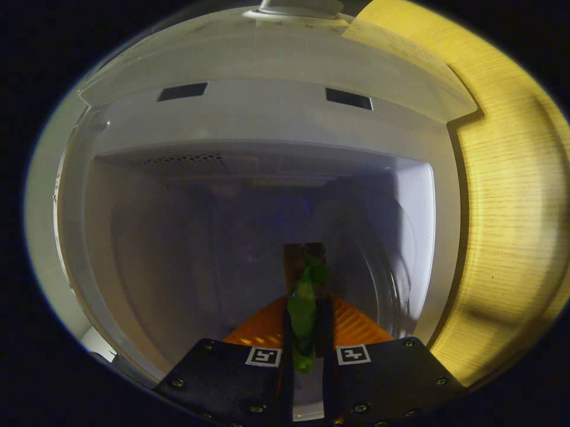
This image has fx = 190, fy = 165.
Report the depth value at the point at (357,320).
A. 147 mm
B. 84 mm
B.
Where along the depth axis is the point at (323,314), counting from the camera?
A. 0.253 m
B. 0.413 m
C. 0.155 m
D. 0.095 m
D.
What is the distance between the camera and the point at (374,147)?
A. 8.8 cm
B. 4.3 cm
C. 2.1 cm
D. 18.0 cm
A.
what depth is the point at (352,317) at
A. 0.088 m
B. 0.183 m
A.
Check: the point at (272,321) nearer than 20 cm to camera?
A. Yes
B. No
A.
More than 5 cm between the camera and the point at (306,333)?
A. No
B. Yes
B.
